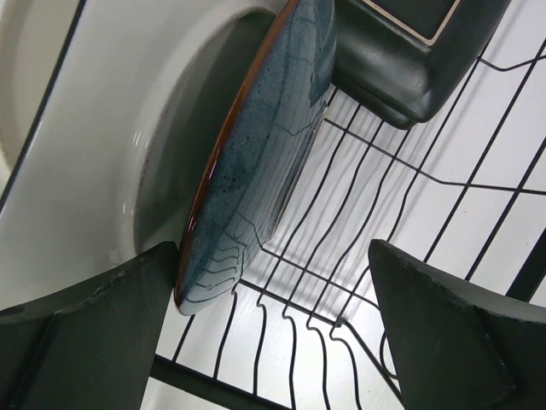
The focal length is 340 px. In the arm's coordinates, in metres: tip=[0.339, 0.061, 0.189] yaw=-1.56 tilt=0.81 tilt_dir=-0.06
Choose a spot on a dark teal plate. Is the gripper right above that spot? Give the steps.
Dark teal plate: at (209, 249)
Where the gripper would land: (259, 212)
Error right in the image ≈ -0.025 m
Error up in the image ≈ 0.002 m
Image right, in the arm's axes = (cos(yaw), sin(yaw)) = (cos(-1.56), sin(-1.56)) = (0.011, -1.000)
Image up, in the arm's axes = (-sin(yaw), cos(yaw)) = (1.000, 0.011)
Move = error right * image right + error up * image up = -0.025 * (0.011, -1.000) + 0.002 * (1.000, 0.011) = (0.002, 0.025) m
Goal = tip + move = (0.339, 0.061) + (0.002, 0.025) = (0.341, 0.086) m
Distance to move = sqrt(0.002^2 + 0.025^2) = 0.025 m
Lined up (within 0.02 m)? 0.025 >= 0.02, so no
